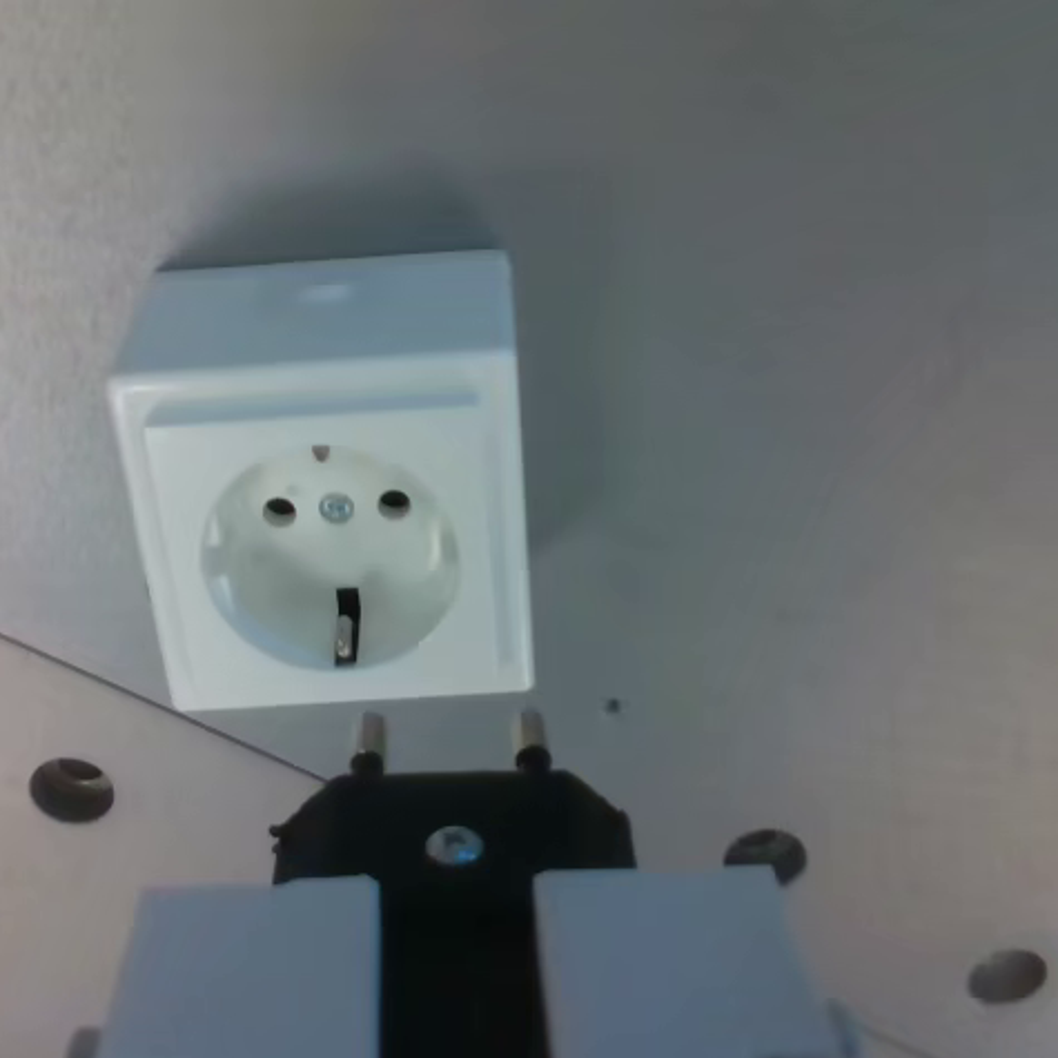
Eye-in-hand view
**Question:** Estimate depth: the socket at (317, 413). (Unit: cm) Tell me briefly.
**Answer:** The distance from the camera to the socket at (317, 413) is 19.6cm.

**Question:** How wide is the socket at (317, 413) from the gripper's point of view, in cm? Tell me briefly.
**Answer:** From the image, the width of the socket at (317, 413) is estimated at 5.9cm.

